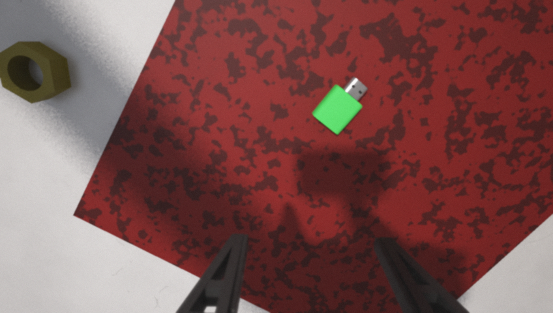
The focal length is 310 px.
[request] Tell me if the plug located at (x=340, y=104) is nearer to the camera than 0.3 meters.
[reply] yes
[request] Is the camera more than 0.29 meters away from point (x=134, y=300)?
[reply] no
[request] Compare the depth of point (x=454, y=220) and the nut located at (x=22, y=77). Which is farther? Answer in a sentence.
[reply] Ranking point (x=454, y=220) and the nut located at (x=22, y=77) by depth, the farther comes out as point (x=454, y=220).
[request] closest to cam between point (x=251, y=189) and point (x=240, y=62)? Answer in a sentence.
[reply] Checking point (x=251, y=189) against point (x=240, y=62), the one with less depth is point (x=240, y=62).
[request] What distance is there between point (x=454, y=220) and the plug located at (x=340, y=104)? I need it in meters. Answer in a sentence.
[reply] The segment joining point (x=454, y=220) and the plug located at (x=340, y=104) has a length of 0.108 meters.
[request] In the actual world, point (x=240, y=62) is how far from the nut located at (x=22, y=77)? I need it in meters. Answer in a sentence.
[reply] The straight-line distance between point (x=240, y=62) and the nut located at (x=22, y=77) is 0.112 meters.
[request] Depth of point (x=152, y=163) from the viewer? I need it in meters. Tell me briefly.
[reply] The camera sees point (x=152, y=163) at a depth of 0.179 meters.
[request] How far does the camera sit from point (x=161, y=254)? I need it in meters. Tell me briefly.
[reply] Along the camera's viewing axis, point (x=161, y=254) is 0.202 meters out.
